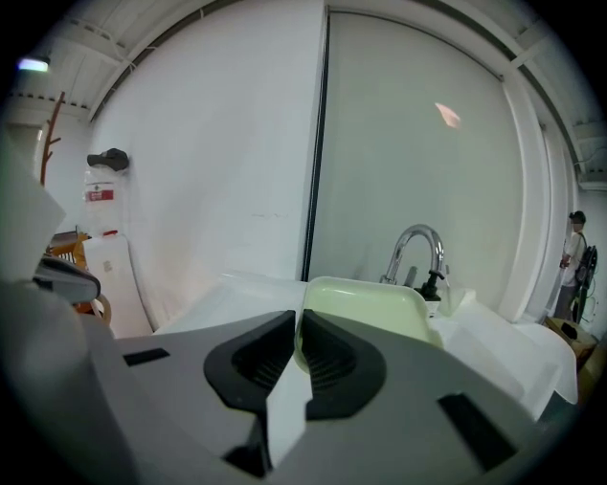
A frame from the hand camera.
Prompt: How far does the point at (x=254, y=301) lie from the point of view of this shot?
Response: 39.7 cm

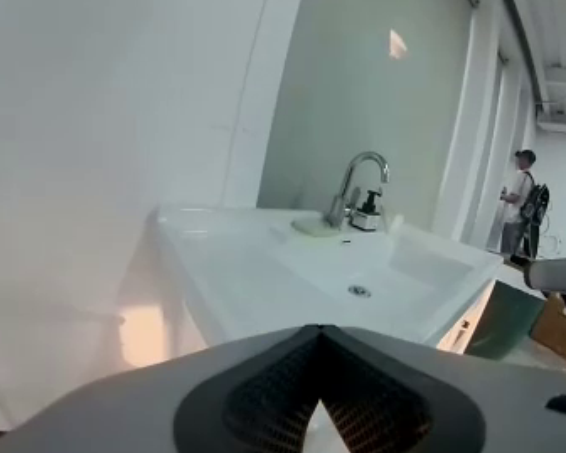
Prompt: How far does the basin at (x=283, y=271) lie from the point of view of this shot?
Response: 50.0 cm

